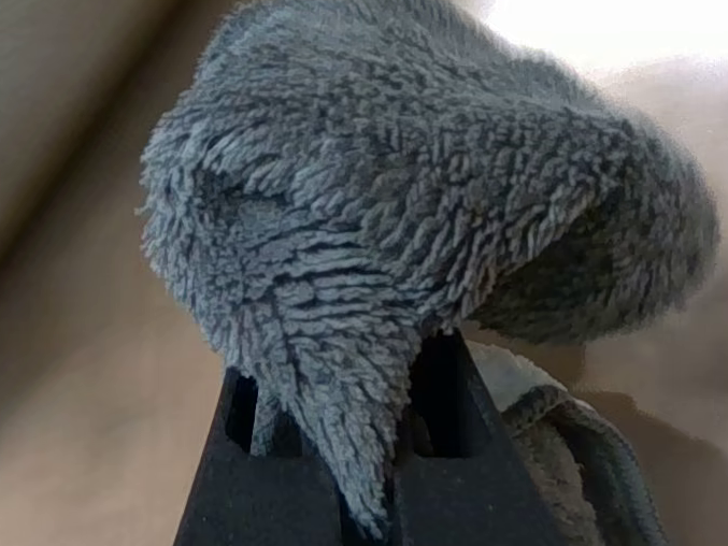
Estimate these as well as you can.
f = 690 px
* **distance from camera to point (565, 360):** 0.232 metres.
* **point (576, 43) to point (73, 515) dist:** 0.346 metres.
* **depth reading for point (73, 515):** 0.375 metres.
